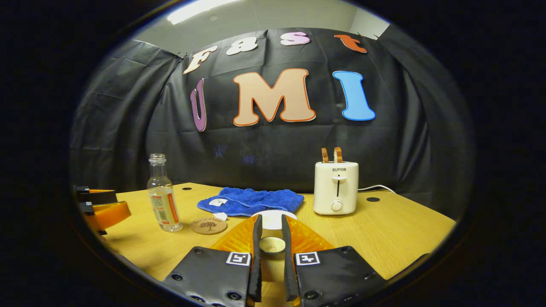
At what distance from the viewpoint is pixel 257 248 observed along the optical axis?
7.6 centimetres

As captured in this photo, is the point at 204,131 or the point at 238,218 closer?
the point at 238,218

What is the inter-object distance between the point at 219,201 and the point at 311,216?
1.087 ft

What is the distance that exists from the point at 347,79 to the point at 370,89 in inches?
4.99

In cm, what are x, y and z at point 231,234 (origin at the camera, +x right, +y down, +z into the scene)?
(-3.6, 7.5, 9.5)

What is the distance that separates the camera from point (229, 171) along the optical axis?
27.15 inches

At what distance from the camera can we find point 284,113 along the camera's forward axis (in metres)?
0.586

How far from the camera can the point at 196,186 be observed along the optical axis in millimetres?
726

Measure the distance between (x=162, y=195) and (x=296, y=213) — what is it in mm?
380

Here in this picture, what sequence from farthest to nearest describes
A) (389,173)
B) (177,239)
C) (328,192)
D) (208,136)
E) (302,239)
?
1. (208,136)
2. (389,173)
3. (328,192)
4. (177,239)
5. (302,239)

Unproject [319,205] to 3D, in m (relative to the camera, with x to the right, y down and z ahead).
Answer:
(0.135, 0.162, 0.360)

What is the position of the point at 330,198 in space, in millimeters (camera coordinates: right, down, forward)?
(159, 133, 340)

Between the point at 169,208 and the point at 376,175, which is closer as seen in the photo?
the point at 169,208

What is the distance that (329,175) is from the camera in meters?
0.344

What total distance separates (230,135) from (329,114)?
489mm

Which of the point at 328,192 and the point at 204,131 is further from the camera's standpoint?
the point at 204,131

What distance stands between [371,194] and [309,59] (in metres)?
0.844

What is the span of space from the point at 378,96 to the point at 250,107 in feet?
2.141

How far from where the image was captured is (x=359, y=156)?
0.515 metres

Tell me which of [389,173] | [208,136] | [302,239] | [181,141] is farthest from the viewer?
[181,141]

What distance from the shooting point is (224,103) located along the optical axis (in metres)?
0.647

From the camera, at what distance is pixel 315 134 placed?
0.570m

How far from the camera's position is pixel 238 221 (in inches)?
13.05
